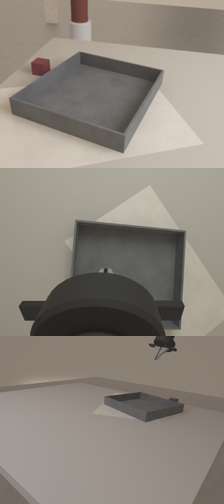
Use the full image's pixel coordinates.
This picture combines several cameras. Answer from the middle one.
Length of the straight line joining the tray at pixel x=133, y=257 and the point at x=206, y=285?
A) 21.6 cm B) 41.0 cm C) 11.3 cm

A) 21.6 cm

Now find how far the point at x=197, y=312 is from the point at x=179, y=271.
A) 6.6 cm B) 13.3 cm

B) 13.3 cm

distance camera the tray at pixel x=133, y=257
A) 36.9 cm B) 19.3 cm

A) 36.9 cm

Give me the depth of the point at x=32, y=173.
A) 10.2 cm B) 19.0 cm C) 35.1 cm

C) 35.1 cm

